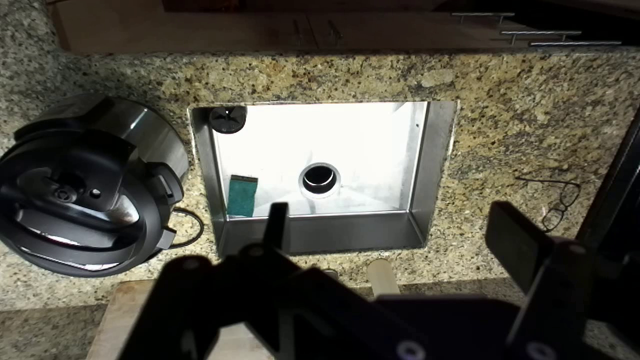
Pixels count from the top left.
<question>For someone facing the lens head-on, which arm, left or right, could reach the pressure cooker without crossing their body?</question>
<answer>right</answer>
<question>Relative to the pressure cooker, is the camera's pointing error a rightward one?</question>
<answer>yes</answer>
<question>Subtracting the camera distance of the green sponge from that of the pressure cooker, is the result positive or negative?</question>
<answer>negative</answer>
